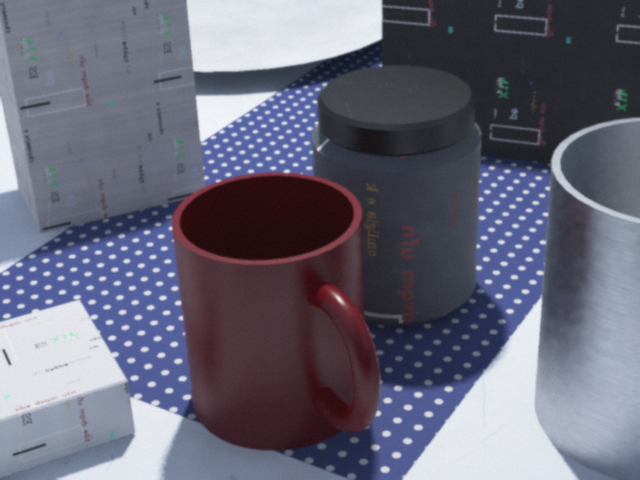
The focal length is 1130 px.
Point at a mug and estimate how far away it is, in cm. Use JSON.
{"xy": [275, 310], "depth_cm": 41.9}
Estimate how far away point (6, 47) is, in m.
0.56
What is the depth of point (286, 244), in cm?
48.6
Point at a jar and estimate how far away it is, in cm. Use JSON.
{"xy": [406, 184], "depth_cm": 48.1}
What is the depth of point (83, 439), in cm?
45.4
